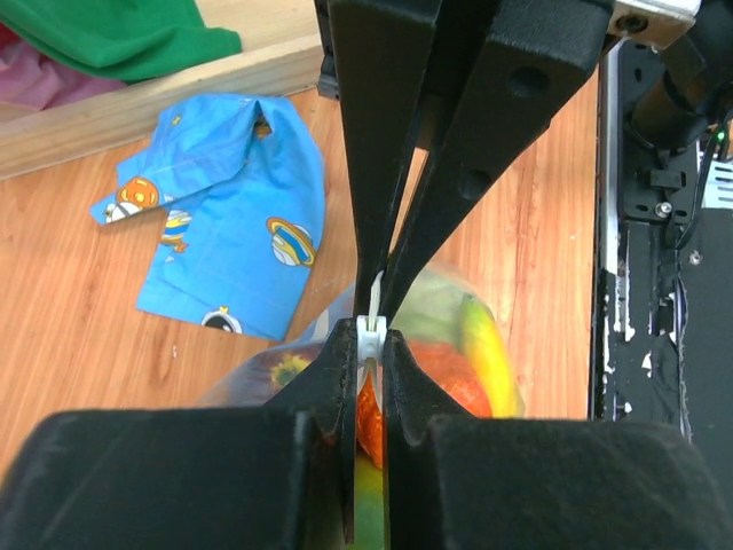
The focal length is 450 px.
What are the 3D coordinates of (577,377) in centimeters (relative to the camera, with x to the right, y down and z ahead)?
(17.2, 8.3, 37.5)

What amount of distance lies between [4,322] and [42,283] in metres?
0.045

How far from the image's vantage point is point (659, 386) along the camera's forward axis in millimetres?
371

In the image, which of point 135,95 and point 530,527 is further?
point 135,95

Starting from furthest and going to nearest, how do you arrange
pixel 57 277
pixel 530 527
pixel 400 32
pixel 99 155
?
pixel 99 155
pixel 57 277
pixel 400 32
pixel 530 527

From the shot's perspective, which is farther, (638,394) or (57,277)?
(57,277)

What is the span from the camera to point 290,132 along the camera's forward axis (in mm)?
375

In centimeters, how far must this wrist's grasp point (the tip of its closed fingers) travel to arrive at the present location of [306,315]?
24.8

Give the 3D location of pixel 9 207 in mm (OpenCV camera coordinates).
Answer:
(-346, -67, 420)

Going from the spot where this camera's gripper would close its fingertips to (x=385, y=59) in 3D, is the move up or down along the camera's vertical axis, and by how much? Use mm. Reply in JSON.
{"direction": "up", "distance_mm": 63}

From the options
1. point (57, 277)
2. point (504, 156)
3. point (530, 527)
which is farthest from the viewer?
point (57, 277)

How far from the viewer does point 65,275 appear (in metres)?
0.402

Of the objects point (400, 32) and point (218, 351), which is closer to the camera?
point (400, 32)

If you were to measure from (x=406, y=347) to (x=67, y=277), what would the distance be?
1.320 ft

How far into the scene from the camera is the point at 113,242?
0.410 m

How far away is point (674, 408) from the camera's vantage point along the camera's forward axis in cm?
36.5

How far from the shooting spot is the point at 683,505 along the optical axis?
0.099 feet

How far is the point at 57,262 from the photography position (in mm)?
405

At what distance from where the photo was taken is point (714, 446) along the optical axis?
1.165ft

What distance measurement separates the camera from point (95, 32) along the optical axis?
392 millimetres

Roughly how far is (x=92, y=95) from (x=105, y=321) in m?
0.202

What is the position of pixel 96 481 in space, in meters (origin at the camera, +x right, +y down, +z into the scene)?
(-0.019, 0.014, 0.031)

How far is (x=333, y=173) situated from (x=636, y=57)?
0.328 m

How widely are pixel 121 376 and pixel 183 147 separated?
201 mm

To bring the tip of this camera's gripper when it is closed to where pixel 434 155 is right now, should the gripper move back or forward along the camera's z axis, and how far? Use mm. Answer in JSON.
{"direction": "back", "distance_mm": 35}

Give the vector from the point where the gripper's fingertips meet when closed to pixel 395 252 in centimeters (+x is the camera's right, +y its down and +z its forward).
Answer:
(0.8, -2.7, -1.0)

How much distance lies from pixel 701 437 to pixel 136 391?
1.531 feet
